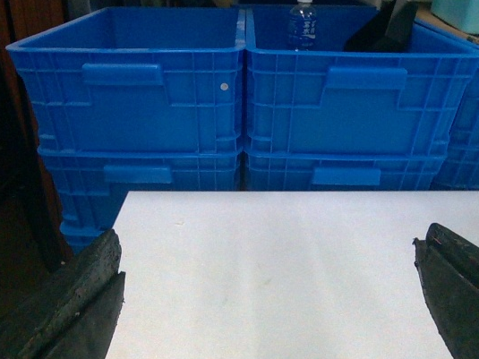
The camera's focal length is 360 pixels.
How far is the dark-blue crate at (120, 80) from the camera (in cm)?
48.3
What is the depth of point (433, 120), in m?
0.520
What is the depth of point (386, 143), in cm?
53.9
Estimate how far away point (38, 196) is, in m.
1.022
